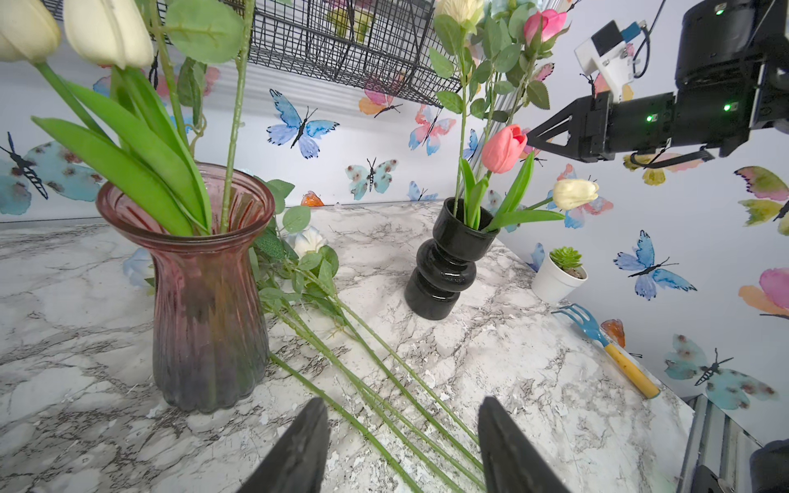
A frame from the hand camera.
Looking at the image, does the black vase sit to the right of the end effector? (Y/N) Y
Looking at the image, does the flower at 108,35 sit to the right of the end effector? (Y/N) N
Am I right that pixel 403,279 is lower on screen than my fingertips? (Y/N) N
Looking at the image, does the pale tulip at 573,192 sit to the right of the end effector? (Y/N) Y
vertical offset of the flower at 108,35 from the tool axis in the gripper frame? 4.5 inches up
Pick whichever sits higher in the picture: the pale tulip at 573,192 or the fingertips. the pale tulip at 573,192
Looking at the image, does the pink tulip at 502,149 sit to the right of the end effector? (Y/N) Y
